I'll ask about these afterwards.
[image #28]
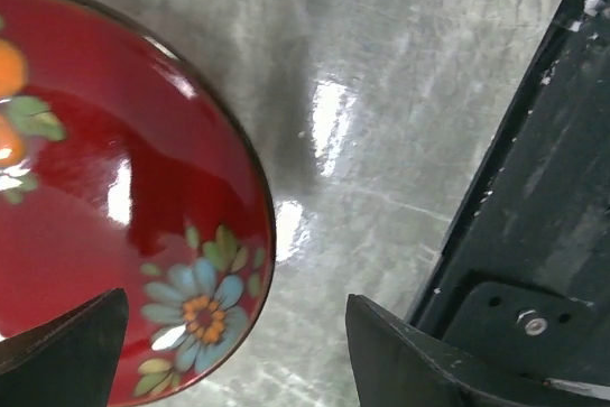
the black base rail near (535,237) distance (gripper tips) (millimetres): 155
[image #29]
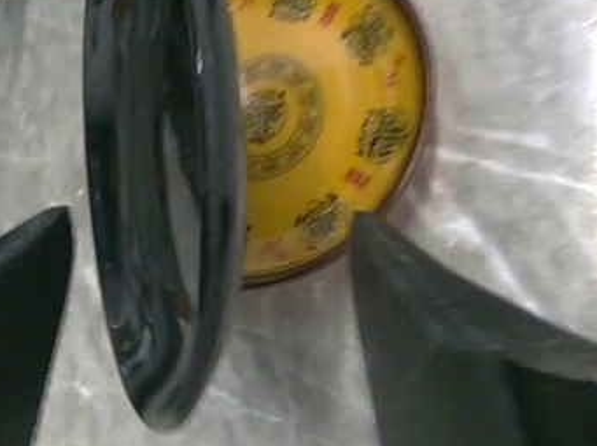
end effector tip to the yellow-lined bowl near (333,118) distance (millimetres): 137
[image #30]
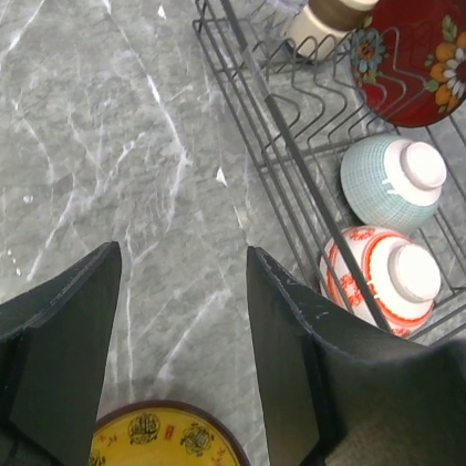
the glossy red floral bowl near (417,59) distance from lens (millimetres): 448
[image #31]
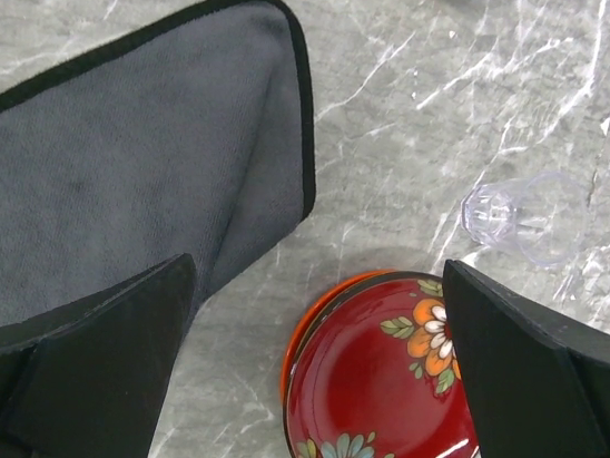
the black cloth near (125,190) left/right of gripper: left
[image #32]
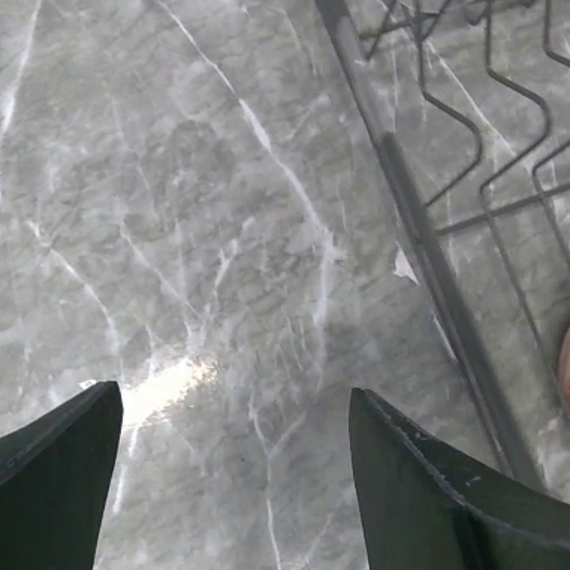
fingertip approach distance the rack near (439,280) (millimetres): 140
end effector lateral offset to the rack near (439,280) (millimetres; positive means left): -102
